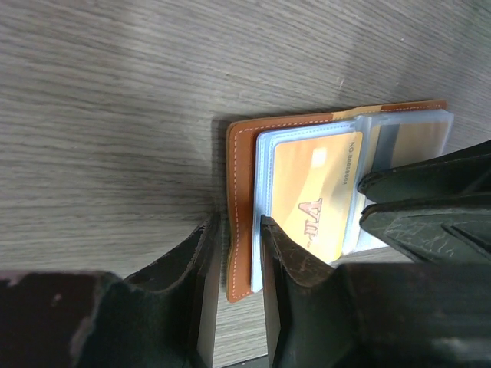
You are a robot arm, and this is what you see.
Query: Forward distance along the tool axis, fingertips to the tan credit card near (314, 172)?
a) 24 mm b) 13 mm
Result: a) 24 mm
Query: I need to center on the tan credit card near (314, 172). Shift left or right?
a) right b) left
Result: a) right
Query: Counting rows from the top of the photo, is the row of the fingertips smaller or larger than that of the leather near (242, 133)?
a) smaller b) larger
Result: b) larger
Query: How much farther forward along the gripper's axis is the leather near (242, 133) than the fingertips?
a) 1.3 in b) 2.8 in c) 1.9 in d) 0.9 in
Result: d) 0.9 in
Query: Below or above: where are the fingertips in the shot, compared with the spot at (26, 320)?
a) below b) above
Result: b) above
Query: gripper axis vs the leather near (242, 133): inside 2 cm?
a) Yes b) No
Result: b) No
